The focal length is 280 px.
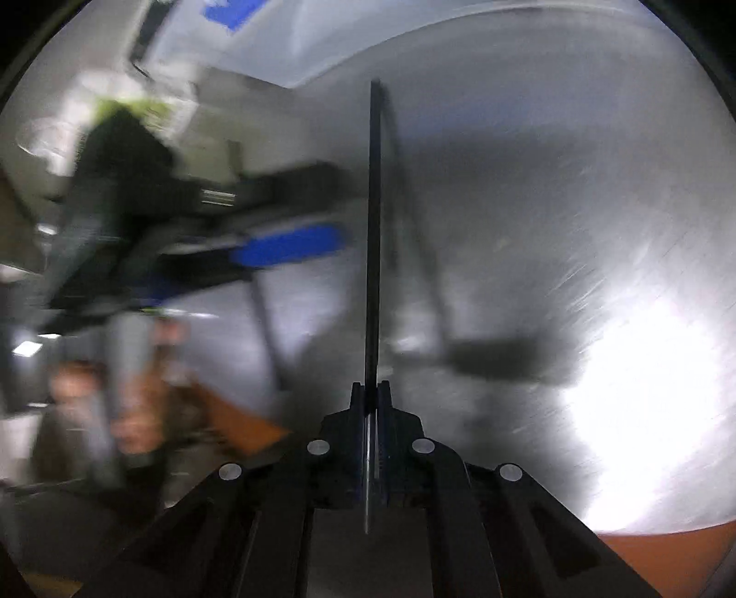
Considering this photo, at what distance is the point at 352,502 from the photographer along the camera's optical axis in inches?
2.36

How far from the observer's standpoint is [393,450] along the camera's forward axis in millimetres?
73

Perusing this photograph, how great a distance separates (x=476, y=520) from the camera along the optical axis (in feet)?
0.15

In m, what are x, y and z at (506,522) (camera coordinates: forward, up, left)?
(0.046, -0.048, -0.032)

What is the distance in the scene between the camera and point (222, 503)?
5.3 cm

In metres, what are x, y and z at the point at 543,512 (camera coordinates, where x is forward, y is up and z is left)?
(0.044, -0.047, -0.041)

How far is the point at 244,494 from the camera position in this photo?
0.203 ft

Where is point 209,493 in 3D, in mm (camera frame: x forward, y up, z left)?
(56, -49, 43)

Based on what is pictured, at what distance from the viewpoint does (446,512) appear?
0.05 meters

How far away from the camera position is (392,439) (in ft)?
0.26

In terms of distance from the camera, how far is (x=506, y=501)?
0.05 metres

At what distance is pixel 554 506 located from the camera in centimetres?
4.5
